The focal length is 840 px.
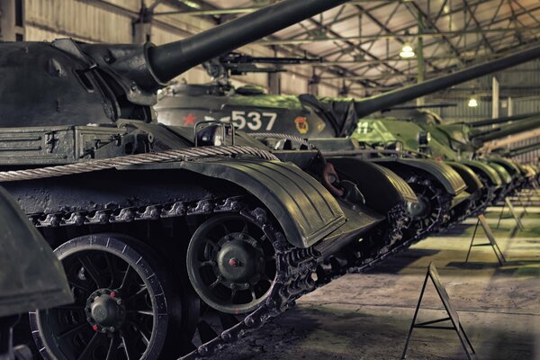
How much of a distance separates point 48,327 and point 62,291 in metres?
3.25

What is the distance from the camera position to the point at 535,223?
1644 cm

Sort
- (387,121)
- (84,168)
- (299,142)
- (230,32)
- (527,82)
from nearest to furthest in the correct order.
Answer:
1. (84,168)
2. (230,32)
3. (299,142)
4. (387,121)
5. (527,82)

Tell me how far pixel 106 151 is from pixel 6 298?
3.18 metres

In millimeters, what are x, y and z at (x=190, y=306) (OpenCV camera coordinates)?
(-487, 773, 5133)

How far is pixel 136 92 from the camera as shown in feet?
20.1

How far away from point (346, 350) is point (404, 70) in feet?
118

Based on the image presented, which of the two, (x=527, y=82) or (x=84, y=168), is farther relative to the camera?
(x=527, y=82)

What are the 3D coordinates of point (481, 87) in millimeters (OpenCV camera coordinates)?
(11056, -4833, 44000)

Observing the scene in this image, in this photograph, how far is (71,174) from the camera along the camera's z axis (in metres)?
4.88

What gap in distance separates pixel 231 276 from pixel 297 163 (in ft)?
7.20

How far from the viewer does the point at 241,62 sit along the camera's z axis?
36.6ft

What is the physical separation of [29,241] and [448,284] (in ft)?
24.2

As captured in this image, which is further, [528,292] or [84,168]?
[528,292]

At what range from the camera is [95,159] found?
16.0 feet

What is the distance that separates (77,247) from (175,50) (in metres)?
1.67

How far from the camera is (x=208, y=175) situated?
4.66 meters

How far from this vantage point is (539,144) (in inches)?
1032

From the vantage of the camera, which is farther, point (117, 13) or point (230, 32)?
point (117, 13)

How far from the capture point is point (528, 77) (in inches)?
1718

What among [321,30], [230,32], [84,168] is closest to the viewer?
[84,168]

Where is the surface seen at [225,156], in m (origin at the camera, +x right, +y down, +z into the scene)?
(-0.28, -0.15, 5.32)

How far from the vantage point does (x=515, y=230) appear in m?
15.0
